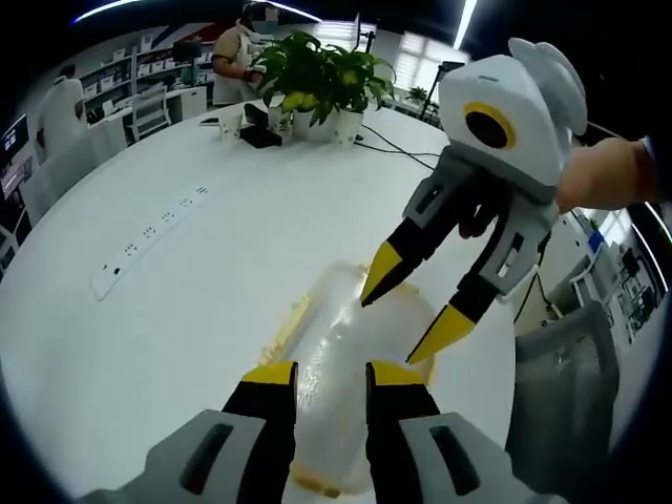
[request] Work out whether the leafy potted plant at pixel <320, 79> or the white power strip at pixel <147, 239> is the more distant one. Answer in a sentence.
[reply] The leafy potted plant, it's more distant.
[request] How much farther from the camera is the surface at <342, 159> than the white table at pixel <189, 294>? Tell me briefly.
[reply] About 11.5in further away.
[request] whether the surface at <185, 366> is farther from the viewer than the surface at <153, 250>
[reply] No.
[request] Estimate the distance from the camera to the surface at <383, 307>. Answer in a sentence.
[reply] It's about 10.2in away.
